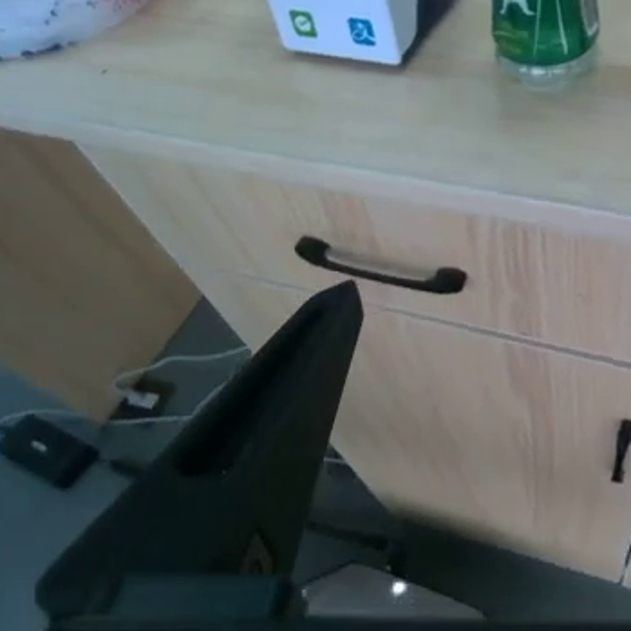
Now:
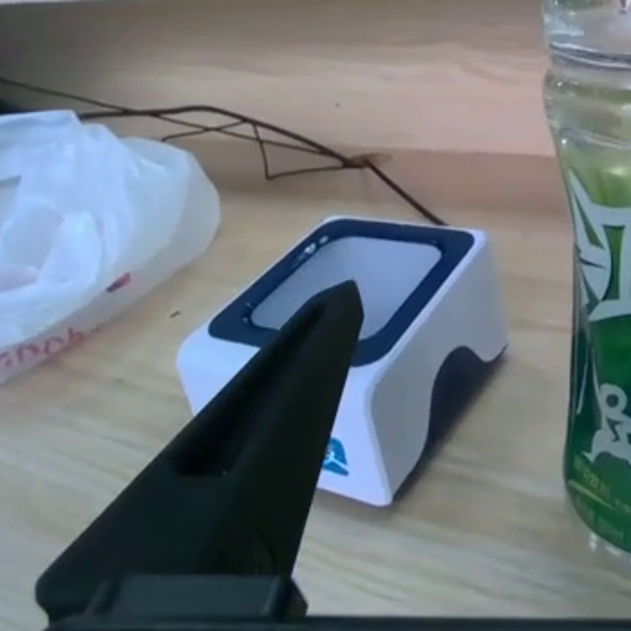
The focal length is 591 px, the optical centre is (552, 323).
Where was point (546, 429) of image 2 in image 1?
[489, 26]
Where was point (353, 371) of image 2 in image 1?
out of view
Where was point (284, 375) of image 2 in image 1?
on the gripper
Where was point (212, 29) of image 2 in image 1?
out of view
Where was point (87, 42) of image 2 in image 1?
out of view
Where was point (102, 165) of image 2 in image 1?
out of view
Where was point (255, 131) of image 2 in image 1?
out of view
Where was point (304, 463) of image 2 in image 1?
on the gripper
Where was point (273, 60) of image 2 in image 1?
out of view
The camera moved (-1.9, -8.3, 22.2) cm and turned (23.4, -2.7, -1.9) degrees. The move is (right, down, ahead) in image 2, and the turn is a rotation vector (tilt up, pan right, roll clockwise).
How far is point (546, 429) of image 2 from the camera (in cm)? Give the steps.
Match in image 1: (489, 26)
Lens distortion: small
Without the rotation = (489, 26) rotated by (-23.4, 2.7, 1.9) degrees = (528, 288)
Shift in y = 288 - 429 = -141 px
Pixels from centre = 288 - 323 = -35 px
Depth = (focal length * move down - pixels from centre * move ahead) / shift = (591 * (-8.3) - (-35) * 22.2) / (-141) = (-4905.3 - (-777)) / (-141) = -4128.3 / (-141) = 29.3 cm
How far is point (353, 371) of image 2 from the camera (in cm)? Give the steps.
Match in image 1: out of view, so can't triangulate
Depth by eye: about 23.5 cm
